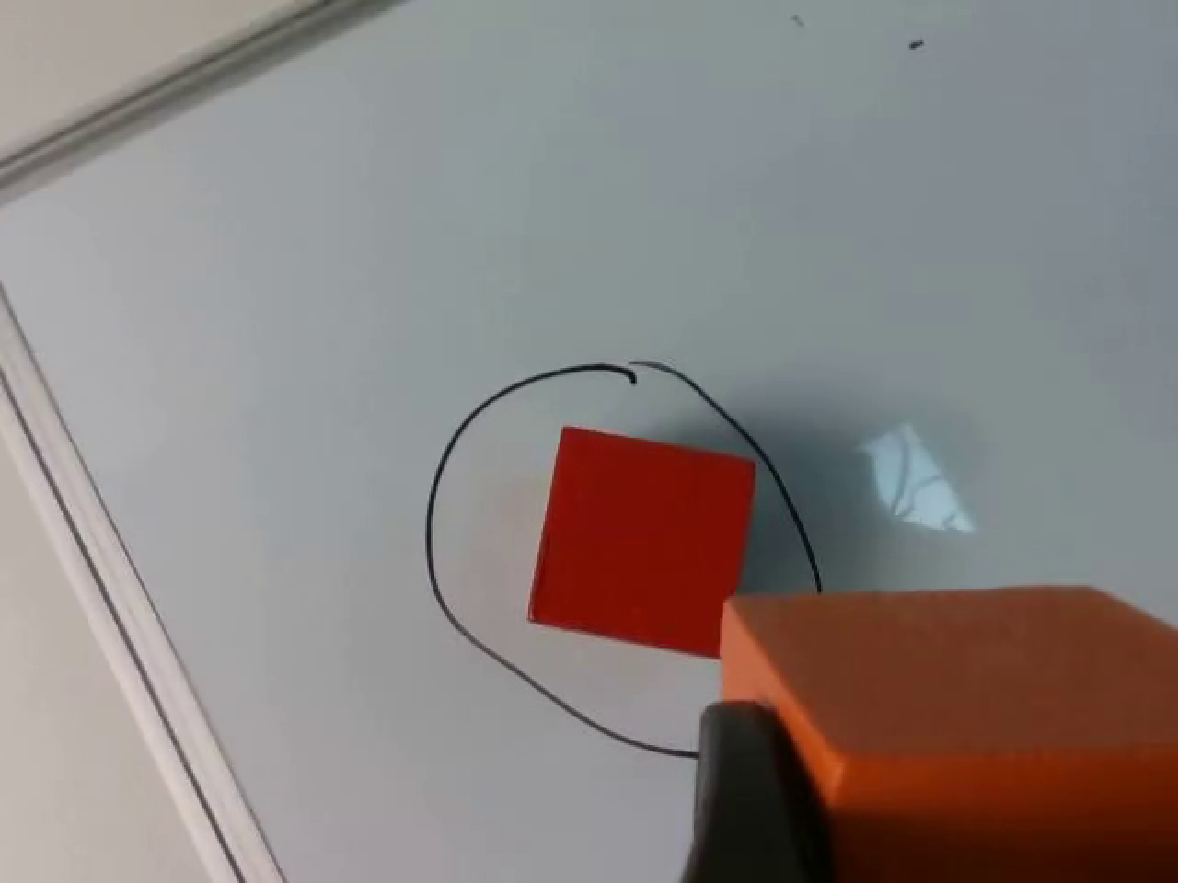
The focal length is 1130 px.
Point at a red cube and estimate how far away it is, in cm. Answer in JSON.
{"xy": [645, 538], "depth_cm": 27.0}
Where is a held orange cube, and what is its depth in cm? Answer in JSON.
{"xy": [958, 720], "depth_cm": 10.1}
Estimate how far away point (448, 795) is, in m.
0.313
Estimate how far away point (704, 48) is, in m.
0.363
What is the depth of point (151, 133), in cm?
36.0
